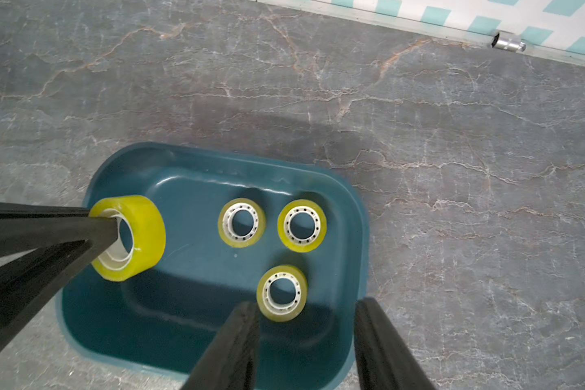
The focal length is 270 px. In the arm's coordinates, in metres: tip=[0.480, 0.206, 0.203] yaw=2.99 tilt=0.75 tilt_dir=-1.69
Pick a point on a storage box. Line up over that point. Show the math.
Storage box: pixel (183, 311)
Where the gripper would land: (312, 279)
Error right in the image: about -0.126 m
Error up in the image: about -0.029 m
Image right, in the arm's axes = (cos(yaw), sin(yaw)) = (cos(2.99), sin(2.99)) = (-0.989, 0.151)
Image up, in the arm's axes = (-sin(yaw), cos(yaw)) = (-0.151, -0.989)
Move = error right * image right + error up * image up = -0.126 * (-0.989, 0.151) + (-0.029) * (-0.151, -0.989) = (0.129, 0.010) m
Goal = tip + move = (0.480, 0.206) + (0.129, 0.010) = (0.609, 0.216) m
Distance to move = sqrt(0.129^2 + 0.010^2) = 0.129 m
Lined up already (within 0.02 m)? 0.129 >= 0.02, so no
